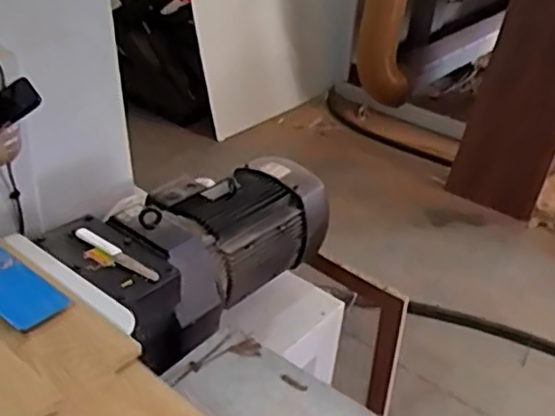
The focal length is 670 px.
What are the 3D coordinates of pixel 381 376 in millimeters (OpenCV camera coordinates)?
(240, 391, 1544)

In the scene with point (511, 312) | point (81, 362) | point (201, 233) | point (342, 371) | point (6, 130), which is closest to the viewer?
point (81, 362)

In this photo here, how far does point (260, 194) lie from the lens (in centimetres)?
132.0

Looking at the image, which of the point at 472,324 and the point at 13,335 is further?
the point at 472,324

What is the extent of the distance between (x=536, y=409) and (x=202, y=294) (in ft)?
4.566

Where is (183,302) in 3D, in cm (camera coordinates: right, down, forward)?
(-15.7, 15.7, 110.9)

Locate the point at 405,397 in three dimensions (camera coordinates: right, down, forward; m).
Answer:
(0.353, 0.523, 1.845)

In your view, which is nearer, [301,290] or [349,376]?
[301,290]

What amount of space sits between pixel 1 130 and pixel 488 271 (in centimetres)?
195.3

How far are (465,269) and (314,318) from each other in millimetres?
1261

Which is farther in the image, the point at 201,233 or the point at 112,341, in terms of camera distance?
the point at 201,233

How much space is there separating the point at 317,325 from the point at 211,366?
39.8cm

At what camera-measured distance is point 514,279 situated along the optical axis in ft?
8.129

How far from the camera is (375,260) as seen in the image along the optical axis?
240.5 centimetres

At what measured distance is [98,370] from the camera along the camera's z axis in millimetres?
819

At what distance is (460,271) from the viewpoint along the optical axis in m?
2.469

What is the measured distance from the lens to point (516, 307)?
7.846 ft

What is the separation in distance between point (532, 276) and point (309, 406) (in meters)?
1.816

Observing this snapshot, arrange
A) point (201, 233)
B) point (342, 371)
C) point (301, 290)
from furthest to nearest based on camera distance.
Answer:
point (342, 371) > point (301, 290) > point (201, 233)

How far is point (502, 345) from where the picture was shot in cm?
213.6

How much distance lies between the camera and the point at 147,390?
2.678 feet

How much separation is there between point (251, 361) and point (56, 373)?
0.313 meters

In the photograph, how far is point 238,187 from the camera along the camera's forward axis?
129.5 cm
